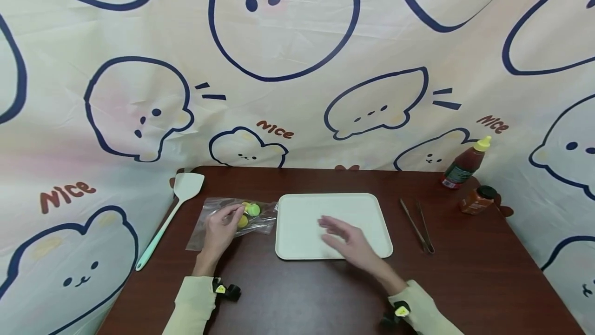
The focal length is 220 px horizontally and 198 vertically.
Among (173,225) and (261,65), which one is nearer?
(261,65)

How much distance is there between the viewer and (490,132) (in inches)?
25.44

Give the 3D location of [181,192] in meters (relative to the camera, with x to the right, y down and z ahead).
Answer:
(-0.373, 0.084, 0.680)

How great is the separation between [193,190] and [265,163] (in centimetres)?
24.3

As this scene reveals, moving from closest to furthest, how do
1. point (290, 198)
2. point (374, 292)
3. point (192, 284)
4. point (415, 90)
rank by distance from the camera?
1. point (192, 284)
2. point (374, 292)
3. point (415, 90)
4. point (290, 198)

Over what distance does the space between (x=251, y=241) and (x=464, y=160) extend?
0.66 metres

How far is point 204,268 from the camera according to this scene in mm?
467

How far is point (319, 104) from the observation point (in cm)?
53.3

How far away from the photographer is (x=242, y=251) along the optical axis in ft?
1.86

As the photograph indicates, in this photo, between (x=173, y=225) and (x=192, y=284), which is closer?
(x=192, y=284)

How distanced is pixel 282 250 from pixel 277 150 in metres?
0.32

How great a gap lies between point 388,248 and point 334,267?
153mm

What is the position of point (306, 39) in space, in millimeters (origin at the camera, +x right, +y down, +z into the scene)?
(6, -273, 423)

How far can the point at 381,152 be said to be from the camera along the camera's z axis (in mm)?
726

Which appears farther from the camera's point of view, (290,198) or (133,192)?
(290,198)

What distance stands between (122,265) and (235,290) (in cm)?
26.2

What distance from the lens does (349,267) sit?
1.781ft

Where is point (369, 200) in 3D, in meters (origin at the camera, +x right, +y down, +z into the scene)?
(0.199, 0.110, 0.668)

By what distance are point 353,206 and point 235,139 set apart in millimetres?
414

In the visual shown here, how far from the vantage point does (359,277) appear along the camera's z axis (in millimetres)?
529

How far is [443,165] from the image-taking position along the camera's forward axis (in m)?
0.75

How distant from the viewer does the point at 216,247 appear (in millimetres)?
494

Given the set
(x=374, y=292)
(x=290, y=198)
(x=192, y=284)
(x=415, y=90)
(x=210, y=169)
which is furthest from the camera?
(x=210, y=169)
